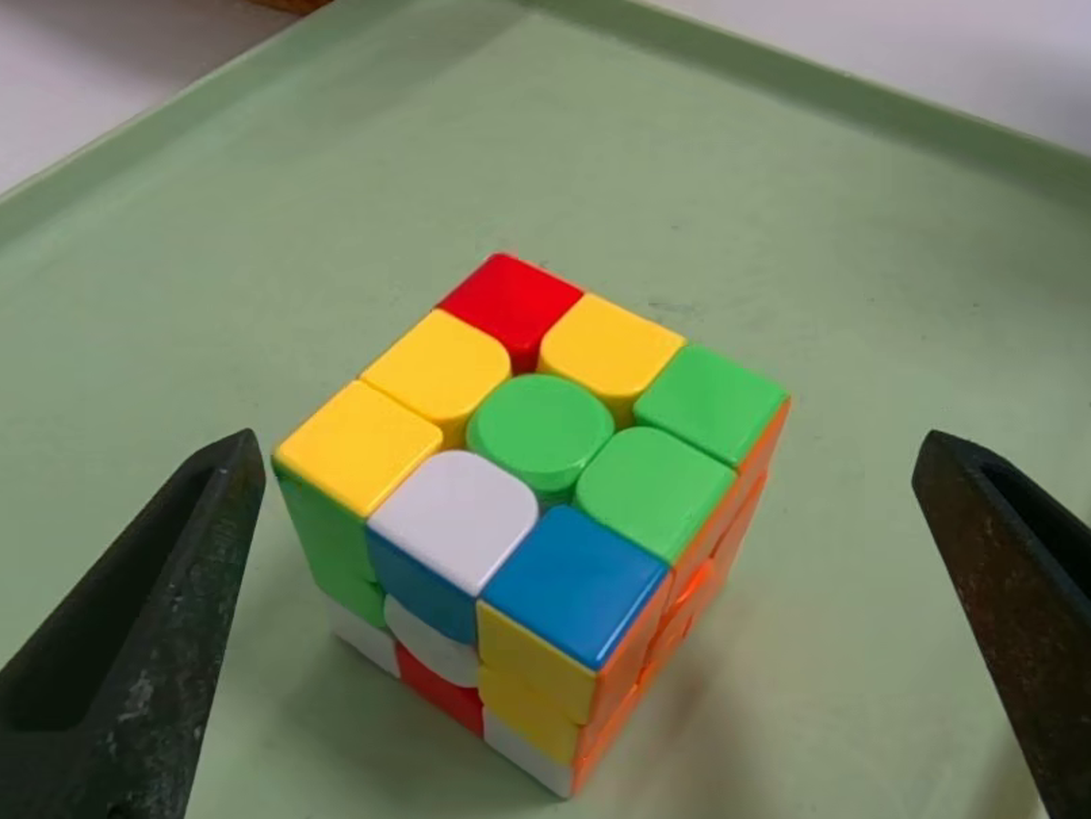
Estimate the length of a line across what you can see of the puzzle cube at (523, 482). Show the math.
Actual size ≈ 7.5 cm
Edge pixels: (390, 675), (641, 315)
Apparent size = √((641 - 390)² + (675 - 315)²) = 439 px
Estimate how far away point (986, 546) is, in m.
0.103
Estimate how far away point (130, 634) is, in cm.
8.4
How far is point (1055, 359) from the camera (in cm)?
20.9
